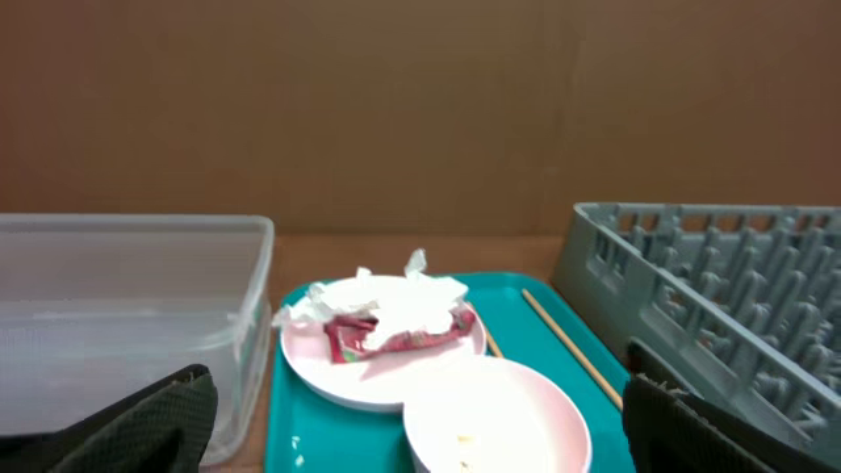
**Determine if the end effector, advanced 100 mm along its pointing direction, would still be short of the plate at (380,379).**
yes

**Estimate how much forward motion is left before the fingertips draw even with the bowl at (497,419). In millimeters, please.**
160 mm.

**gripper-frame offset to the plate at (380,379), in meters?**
The gripper should go 0.035 m left, 0.195 m down and 0.202 m forward.

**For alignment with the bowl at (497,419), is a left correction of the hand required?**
no

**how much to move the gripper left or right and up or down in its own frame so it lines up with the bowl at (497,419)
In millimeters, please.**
In the end effector's frame, pointing the fingers straight at the bowl at (497,419) calls for a shift of 58 mm right and 196 mm down.

